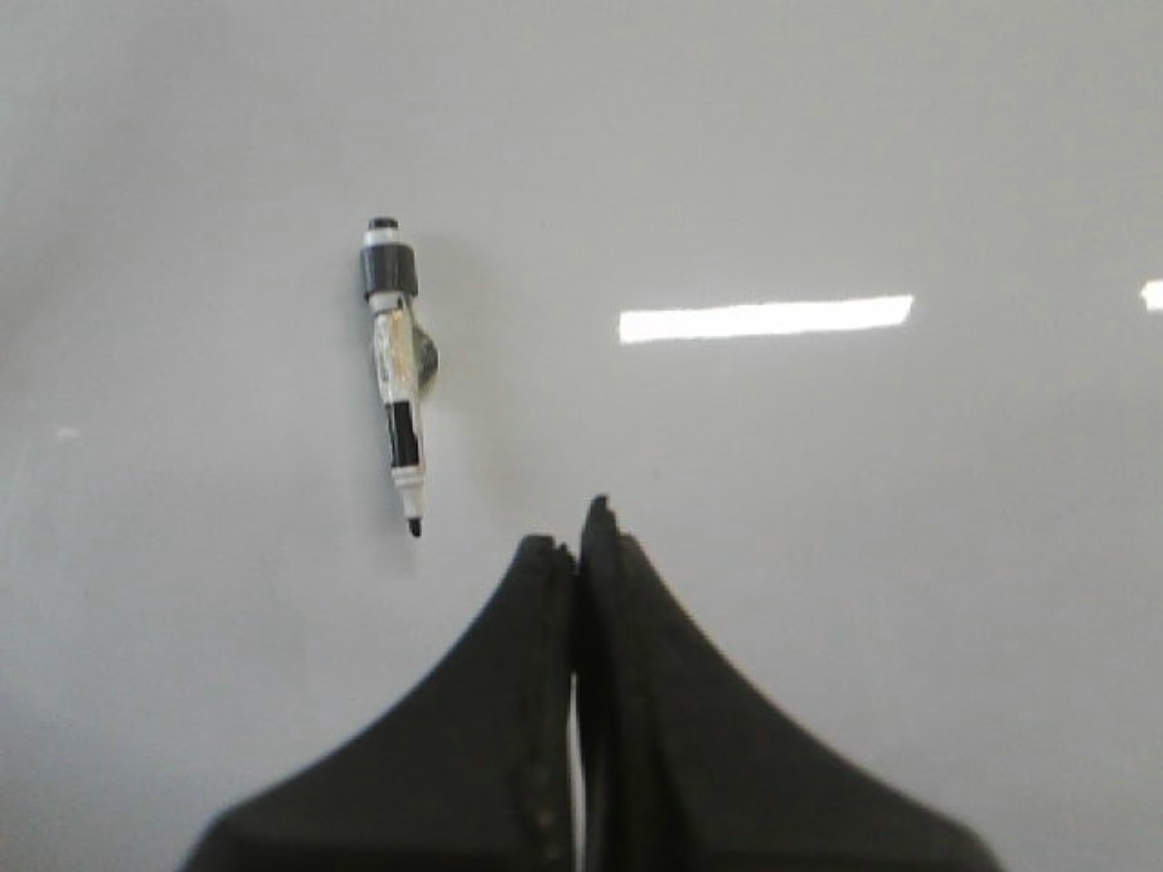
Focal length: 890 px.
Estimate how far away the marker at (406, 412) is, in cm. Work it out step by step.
Real span: about 13.8 cm
Edge pixels: (382, 219), (421, 529)
Apparent span = sqrt((421 - 382)^2 + (529 - 219)^2) = 312 px
Depth = focal length * real span / apparent span = 890 * 13.8 / 312 = 39.4 cm
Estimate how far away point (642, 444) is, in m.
0.416
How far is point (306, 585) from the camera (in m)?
0.414
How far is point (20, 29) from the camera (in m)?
0.411
